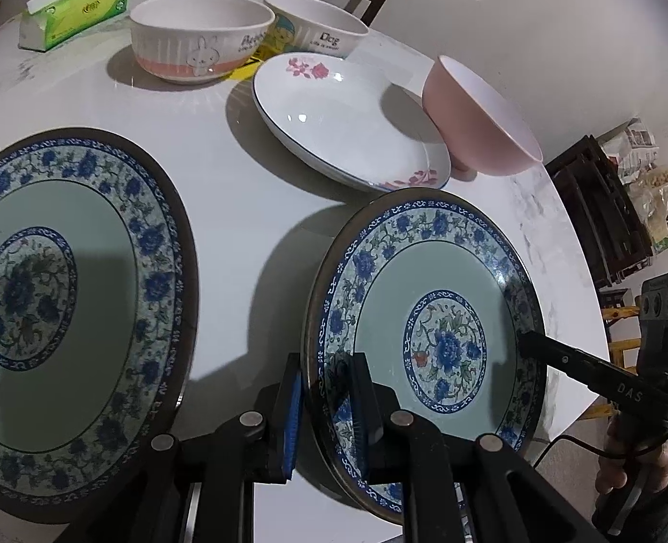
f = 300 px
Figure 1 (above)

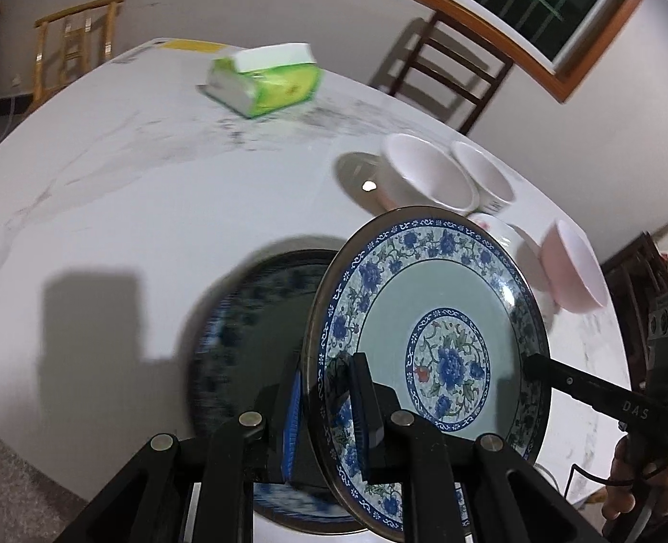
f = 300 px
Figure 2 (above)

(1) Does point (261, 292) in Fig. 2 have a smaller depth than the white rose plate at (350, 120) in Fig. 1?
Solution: Yes
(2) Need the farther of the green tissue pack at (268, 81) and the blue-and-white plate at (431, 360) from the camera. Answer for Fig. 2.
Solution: green tissue pack
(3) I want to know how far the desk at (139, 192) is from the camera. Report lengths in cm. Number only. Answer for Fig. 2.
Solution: 21.6
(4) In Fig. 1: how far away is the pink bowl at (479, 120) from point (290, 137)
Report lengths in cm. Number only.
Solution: 16.4
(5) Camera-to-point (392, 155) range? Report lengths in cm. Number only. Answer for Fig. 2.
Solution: 29.6
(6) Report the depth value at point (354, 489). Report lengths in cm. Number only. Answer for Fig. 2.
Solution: 9.6
